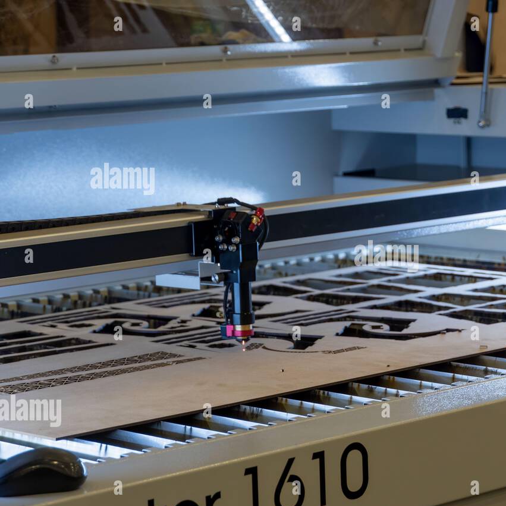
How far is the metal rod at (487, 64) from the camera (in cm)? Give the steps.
Edges: (492, 0), (484, 128)
Actual size ≈ 32.0 cm
Size in the image = √((492 − 484)² + (128 − 0)²) = 128 px
Focal length ≈ 1190 px
Depth = focal length × actual size / size in the image = 1190 × 32.0 / 128 = 297.5 cm
